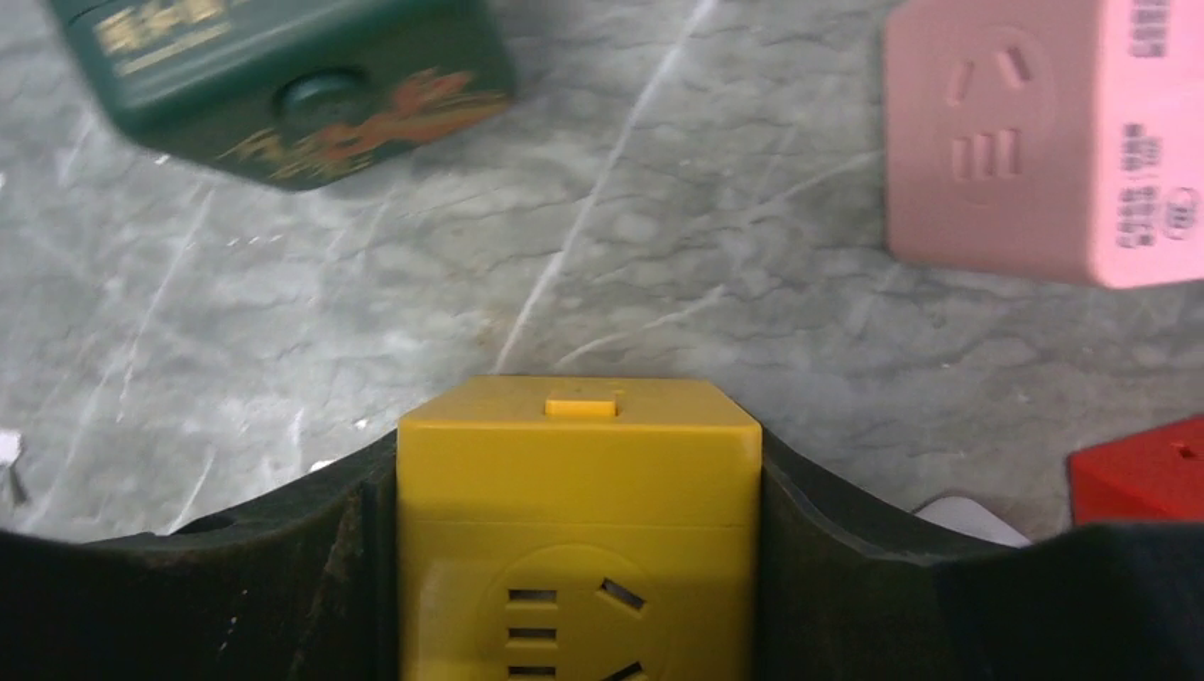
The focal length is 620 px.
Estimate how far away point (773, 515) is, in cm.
8.7
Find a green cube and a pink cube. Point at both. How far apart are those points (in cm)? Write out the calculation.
Green cube: pixel (283, 64), depth ≈ 8.3 cm
Pink cube: pixel (1042, 144), depth ≈ 10.0 cm
Difference in the image plane ≈ 11.5 cm
Depth difference = 10.0 - 8.3 = 1.7 cm
Straight-line distance = √(difference in the image plane² + depth difference²) = √(11.5² + 1.7²) = 11.6 cm
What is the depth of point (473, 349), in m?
0.15
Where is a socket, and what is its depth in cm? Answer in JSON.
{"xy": [577, 525], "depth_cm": 9.0}
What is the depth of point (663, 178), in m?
0.15
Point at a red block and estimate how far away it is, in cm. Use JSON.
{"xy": [1136, 477], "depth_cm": 15.0}
